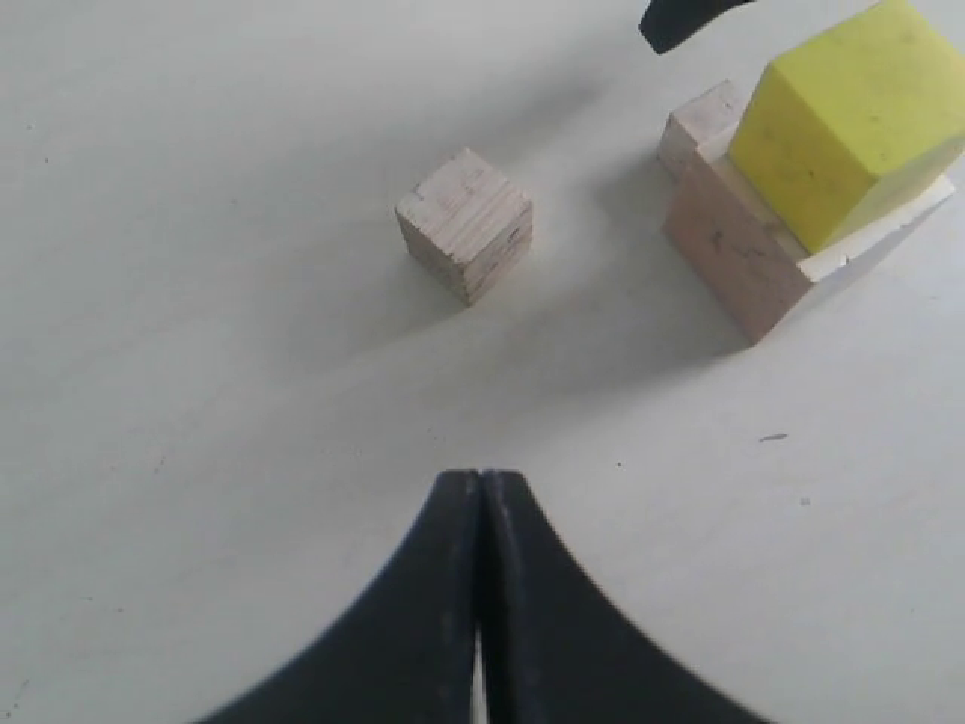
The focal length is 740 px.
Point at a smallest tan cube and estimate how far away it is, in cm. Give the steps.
Location: (463, 219)
Endpoints: (424, 181), (509, 266)
Span in pixels = √((509 - 424)² + (266 - 181)²) = 120 px
Physical span ≈ 6.4 cm
Distance = focal length × physical span / span in pixels = 740 × 6.4 / 120 = 39.5 cm
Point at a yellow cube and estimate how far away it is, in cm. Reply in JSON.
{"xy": [852, 124], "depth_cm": 26.6}
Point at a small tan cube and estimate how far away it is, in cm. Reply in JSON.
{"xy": [715, 112], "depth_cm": 39.4}
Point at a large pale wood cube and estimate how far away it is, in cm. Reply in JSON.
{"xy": [762, 275], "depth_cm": 34.3}
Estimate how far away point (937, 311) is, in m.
0.385
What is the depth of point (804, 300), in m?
0.337
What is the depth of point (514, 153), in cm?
43.2
